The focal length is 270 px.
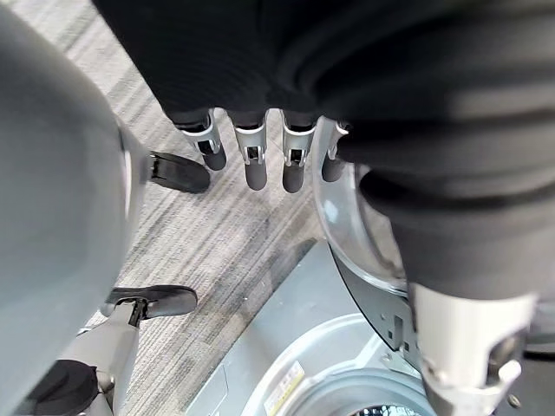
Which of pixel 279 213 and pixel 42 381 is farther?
pixel 279 213

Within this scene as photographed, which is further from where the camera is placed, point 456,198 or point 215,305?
point 215,305

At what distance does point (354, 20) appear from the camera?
5.0 cm

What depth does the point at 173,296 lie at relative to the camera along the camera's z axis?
57.3cm

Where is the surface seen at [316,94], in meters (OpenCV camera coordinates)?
(0.008, -0.032, 0.068)

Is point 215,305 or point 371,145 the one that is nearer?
point 371,145

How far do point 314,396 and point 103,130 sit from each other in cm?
40.9

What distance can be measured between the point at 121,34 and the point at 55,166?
0.112 metres

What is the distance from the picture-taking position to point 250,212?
625 millimetres

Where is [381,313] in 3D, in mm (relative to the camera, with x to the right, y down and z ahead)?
(118, 109, 331)

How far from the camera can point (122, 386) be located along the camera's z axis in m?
0.327

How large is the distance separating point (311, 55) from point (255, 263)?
2.000 ft

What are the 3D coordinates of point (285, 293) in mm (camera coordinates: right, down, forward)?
(5, 153, 598)

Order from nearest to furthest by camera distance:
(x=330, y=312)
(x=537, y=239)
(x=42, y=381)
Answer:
1. (x=537, y=239)
2. (x=42, y=381)
3. (x=330, y=312)

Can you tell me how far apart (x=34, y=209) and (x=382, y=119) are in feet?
0.519

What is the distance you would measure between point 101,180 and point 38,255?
0.060 metres

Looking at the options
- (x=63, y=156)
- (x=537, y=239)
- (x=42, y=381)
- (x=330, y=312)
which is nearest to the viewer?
(x=537, y=239)

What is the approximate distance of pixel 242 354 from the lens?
574 mm

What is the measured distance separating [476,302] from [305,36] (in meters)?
0.073

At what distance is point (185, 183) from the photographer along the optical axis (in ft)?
1.791

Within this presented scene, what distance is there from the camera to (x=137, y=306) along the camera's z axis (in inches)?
21.09

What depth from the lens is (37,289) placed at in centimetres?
13.5

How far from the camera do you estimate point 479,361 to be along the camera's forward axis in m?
0.075
